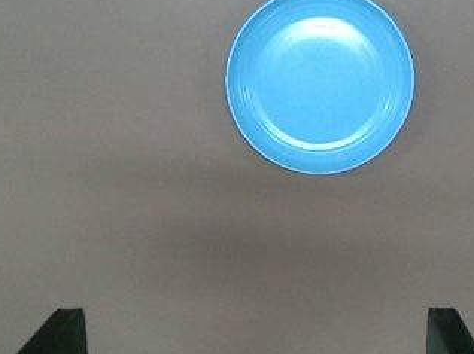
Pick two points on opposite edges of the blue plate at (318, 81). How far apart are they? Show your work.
Physical size: about 19.7 cm
Opposite edges: (225, 80), (413, 80)
Size in pixels = 413 - 225 = 188 px
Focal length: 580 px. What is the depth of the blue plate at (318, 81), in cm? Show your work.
Distance from the camera = focal length * physical size / size in pixels = 580 * 19.7 / 188 = 60.8 cm
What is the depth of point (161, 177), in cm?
64.4
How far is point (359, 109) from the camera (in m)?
0.624
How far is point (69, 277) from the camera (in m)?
0.659
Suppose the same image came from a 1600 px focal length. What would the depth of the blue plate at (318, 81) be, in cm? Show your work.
Distance from the camera = focal length * physical size / size in pixels = 1600 * 19.7 / 188 = 167.7 cm
